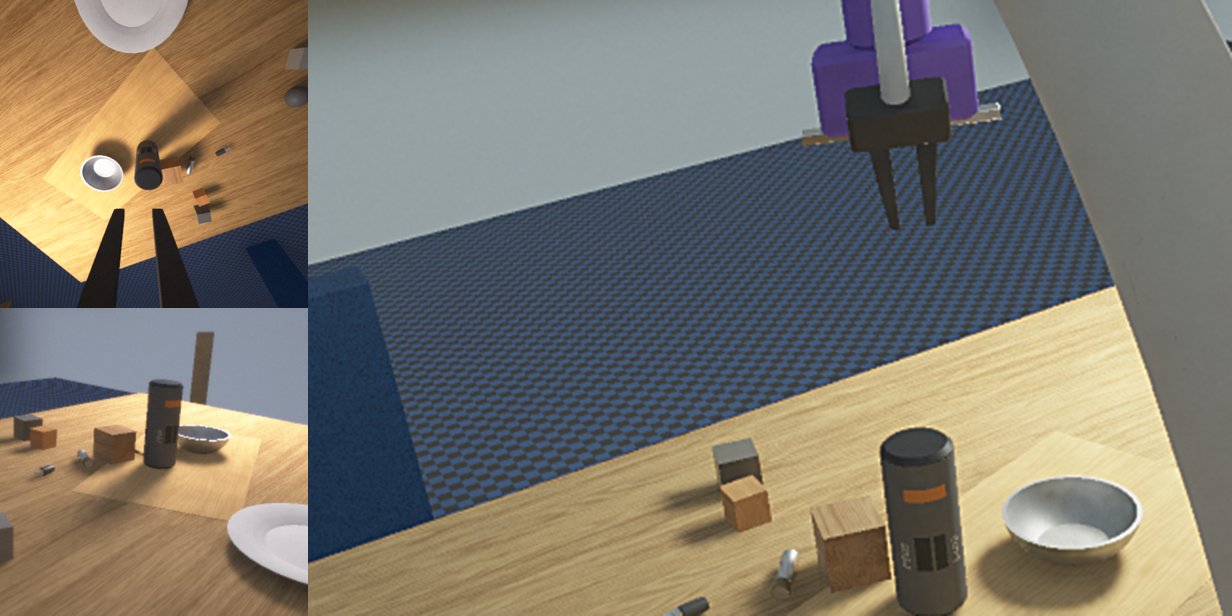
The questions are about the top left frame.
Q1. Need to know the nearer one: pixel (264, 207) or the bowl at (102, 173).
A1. The bowl at (102, 173).

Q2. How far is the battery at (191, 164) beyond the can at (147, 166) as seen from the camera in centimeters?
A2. 13.8 centimeters.

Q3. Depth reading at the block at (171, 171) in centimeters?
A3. 42.0 centimeters.

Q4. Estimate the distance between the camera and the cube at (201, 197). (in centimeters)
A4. 48.2 centimeters.

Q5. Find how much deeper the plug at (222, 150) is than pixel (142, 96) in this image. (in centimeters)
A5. 5.9 centimeters.

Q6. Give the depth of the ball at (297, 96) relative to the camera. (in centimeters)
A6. 37.1 centimeters.

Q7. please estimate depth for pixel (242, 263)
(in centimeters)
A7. 210.7 centimeters.

